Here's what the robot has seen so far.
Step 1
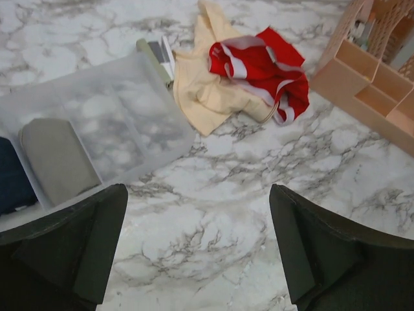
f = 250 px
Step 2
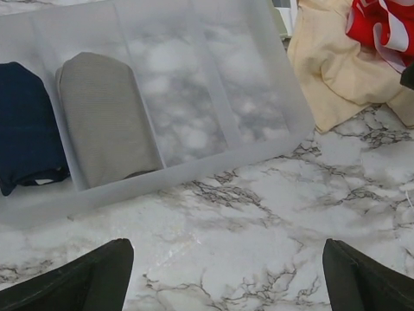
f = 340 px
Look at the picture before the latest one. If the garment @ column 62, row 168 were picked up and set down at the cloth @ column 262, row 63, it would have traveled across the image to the right.
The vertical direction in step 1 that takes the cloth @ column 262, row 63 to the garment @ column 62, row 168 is down.
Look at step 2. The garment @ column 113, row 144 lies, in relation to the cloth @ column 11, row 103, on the right side of it in the image.
